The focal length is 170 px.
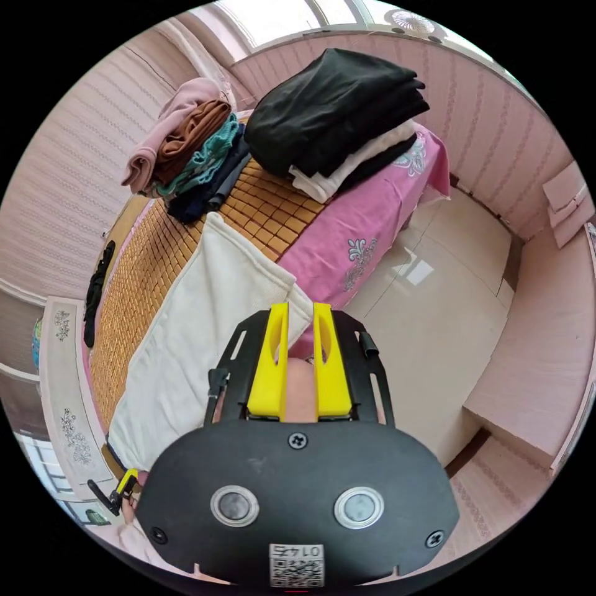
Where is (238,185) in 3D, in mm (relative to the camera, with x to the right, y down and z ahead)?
(-186, -379, 470)

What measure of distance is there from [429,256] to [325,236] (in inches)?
36.86

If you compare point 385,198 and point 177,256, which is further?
point 177,256

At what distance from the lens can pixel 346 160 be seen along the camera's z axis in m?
0.29

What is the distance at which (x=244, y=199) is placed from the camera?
17.47 inches

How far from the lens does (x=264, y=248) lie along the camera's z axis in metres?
0.39

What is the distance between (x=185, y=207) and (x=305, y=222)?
43.5 cm

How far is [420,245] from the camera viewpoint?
0.89m

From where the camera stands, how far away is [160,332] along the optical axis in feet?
1.38

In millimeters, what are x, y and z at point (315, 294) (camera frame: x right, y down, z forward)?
(39, -19, 366)

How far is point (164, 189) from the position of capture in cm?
38.2

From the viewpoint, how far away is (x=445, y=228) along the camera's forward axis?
846 millimetres

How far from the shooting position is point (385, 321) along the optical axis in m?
0.90

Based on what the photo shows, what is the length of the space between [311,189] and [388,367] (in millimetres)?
919

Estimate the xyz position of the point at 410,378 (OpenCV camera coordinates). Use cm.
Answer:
(63.3, 41.6, 79.6)

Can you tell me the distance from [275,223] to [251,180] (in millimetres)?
223

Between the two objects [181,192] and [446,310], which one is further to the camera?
[446,310]

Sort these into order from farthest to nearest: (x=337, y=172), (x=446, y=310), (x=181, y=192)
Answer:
(x=446, y=310) → (x=181, y=192) → (x=337, y=172)

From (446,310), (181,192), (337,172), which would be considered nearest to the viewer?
(337,172)

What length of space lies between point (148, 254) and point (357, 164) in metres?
0.88

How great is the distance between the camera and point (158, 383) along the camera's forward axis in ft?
1.30

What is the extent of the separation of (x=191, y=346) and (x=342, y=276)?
401 millimetres
